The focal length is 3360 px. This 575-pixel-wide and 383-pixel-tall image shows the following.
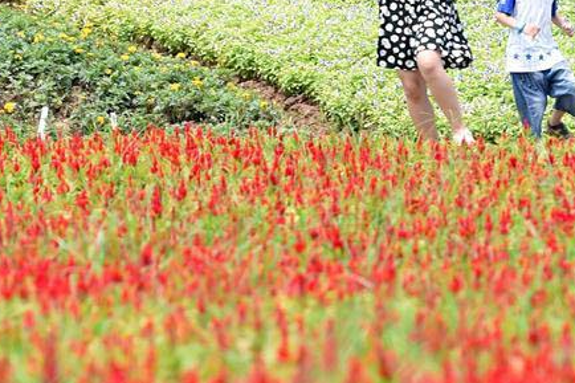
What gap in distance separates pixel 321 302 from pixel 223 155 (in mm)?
5447

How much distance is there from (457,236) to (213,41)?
14.3 meters

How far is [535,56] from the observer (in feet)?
59.1

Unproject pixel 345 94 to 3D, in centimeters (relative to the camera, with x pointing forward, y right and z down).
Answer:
(2224, 38, -64)

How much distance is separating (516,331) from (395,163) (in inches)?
227

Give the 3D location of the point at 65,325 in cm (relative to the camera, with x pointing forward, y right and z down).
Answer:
(777, -51, 31)

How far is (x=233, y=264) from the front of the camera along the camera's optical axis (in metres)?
9.76

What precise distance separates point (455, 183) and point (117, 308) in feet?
14.2

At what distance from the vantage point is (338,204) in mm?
11674

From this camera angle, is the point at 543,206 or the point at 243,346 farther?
the point at 543,206

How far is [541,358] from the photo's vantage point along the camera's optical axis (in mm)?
7261

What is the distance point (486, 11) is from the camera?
26.5 meters

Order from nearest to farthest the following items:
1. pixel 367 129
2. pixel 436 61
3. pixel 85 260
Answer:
pixel 85 260
pixel 436 61
pixel 367 129

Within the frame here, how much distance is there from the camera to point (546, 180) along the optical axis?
12.7 m

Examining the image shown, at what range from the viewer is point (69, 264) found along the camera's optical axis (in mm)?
9785

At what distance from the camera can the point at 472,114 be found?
2096cm

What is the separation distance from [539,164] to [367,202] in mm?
1880

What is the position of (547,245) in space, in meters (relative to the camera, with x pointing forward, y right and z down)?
(10.42, 0.81, 0.17)

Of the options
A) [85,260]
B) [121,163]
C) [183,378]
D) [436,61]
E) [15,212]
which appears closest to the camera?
[183,378]

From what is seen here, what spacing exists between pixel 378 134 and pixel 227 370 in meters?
10.6

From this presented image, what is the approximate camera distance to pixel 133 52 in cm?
2430

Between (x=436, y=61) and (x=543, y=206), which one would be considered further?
(x=436, y=61)

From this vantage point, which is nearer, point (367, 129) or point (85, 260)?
point (85, 260)
